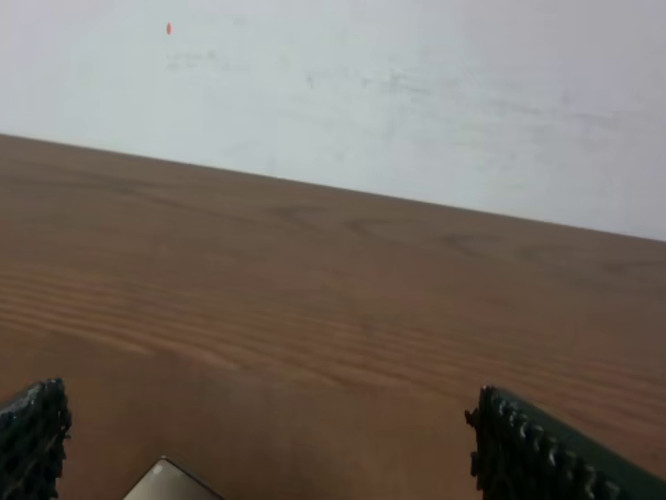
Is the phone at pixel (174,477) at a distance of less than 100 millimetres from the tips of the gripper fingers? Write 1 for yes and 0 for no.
0
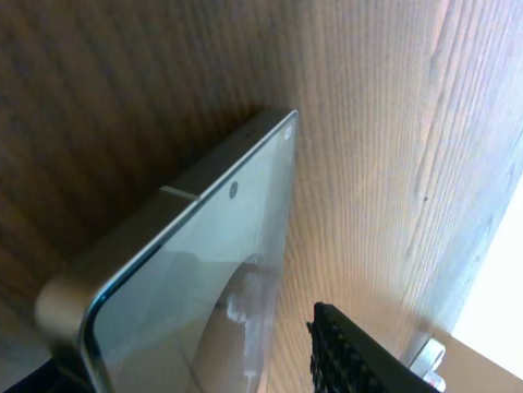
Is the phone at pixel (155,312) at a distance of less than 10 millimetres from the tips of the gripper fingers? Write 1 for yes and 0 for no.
0
